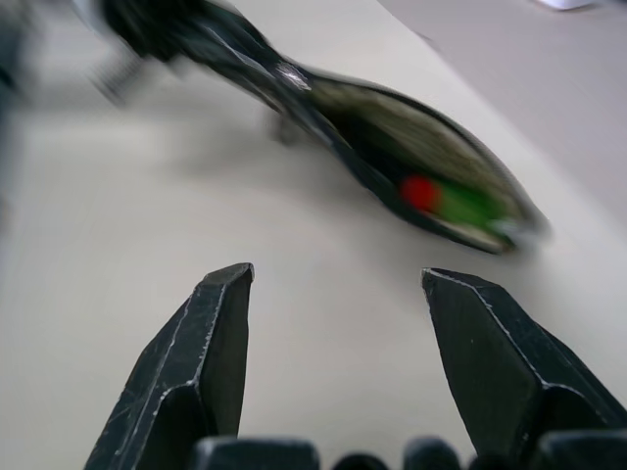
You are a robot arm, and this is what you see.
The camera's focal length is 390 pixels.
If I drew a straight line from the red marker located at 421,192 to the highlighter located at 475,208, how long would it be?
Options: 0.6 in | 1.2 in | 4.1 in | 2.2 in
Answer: 1.2 in
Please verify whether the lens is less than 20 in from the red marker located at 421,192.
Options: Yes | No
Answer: Yes
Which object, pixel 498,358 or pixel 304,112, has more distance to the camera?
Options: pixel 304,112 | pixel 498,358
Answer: pixel 304,112
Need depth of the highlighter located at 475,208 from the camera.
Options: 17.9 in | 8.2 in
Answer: 8.2 in
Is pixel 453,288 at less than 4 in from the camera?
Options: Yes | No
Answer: Yes
